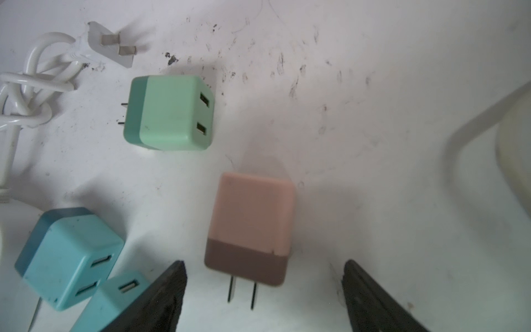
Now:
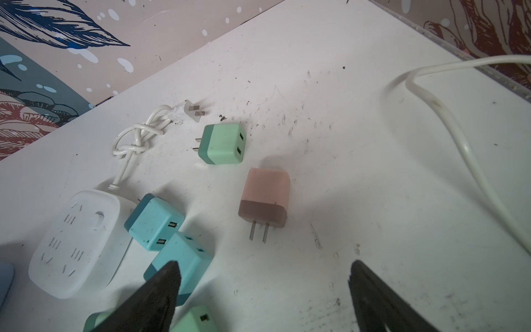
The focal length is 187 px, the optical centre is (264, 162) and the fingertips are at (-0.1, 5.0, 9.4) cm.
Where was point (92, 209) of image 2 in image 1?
out of view
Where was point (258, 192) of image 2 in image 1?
[239, 225]
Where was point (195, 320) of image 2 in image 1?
out of view
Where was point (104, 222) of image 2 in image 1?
out of view
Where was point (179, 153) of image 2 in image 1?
[105, 126]
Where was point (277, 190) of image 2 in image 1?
[275, 223]
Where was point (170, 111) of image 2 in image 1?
[72, 45]
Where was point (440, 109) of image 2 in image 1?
out of view
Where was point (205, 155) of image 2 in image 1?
[138, 140]
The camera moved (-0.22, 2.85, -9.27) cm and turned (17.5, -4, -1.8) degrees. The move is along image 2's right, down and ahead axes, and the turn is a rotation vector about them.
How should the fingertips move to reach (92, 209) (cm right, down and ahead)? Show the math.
Same point in image 1: out of view, so can't triangulate
Depth by eye ≈ 21.1 cm
Right of the camera ≈ -19.6 cm
Down from the camera ≈ 5.0 cm
Offset = (right, down, depth) - fingertips = (-19.6, 5.0, 21.1) - (-0.1, 5.0, 9.4) = (-19.5, 0.0, 11.7) cm
Would closing now pinch that exact spot? no
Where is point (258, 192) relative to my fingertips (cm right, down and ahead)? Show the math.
Same point in image 1: (239, 225)
Lens distortion: small
Corrected for the turn = (239, 225) rotated by (-17.5, 4, 1.8) degrees = (246, 297)
Shift in y = 297 - 192 = 105 px
Pixels from centre = 297 - 162 = 135 px
Depth = (focal length · move down - pixels from centre · move ahead) / shift = (187 · 2.85 - 135 · (-9.27)) / 105 = (532.95 - (-1251.45)) / 105 = 1784.4 / 105 = 17.0 cm
Right of the camera ≈ -0.5 cm
Down from the camera ≈ 2.5 cm
Offset = (right, down, depth) - fingertips = (-0.5, 2.5, 17.0) - (-0.1, 5.0, 9.4) = (-0.4, -2.5, 7.6) cm
Would closing now pinch that exact spot? no
